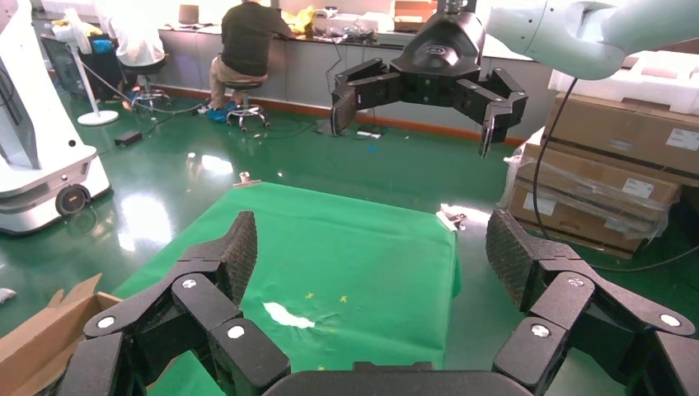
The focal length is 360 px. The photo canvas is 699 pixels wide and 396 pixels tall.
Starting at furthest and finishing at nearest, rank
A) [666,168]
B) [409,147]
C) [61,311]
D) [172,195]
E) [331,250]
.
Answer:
[409,147] → [172,195] → [666,168] → [331,250] → [61,311]

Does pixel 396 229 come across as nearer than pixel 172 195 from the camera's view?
Yes

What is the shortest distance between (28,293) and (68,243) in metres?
0.316

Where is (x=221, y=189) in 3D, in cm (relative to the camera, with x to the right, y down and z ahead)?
(-81.3, -8.2, 225.7)

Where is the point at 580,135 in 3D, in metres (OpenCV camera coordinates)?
(1.085, -0.314, 1.677)

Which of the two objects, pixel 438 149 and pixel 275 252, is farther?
pixel 438 149

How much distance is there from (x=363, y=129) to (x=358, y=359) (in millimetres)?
2781

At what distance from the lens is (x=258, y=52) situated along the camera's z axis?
292.5 cm

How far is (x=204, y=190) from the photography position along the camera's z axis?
2.234 metres

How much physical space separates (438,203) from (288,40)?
200.7cm

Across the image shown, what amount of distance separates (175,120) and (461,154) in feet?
8.114

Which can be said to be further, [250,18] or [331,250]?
[250,18]

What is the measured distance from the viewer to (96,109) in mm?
3142

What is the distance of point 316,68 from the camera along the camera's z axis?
10.437ft

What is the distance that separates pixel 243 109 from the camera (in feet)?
10.836

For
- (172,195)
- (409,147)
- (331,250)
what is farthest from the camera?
(409,147)

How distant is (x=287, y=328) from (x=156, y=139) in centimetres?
274.7

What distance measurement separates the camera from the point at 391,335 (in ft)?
1.924

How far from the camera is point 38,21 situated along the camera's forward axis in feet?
10.691

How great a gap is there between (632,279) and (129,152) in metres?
3.191

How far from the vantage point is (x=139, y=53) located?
3080mm

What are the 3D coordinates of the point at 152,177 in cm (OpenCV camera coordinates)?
(-129.1, -16.0, 232.3)

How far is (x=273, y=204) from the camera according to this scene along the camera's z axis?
2.892 ft
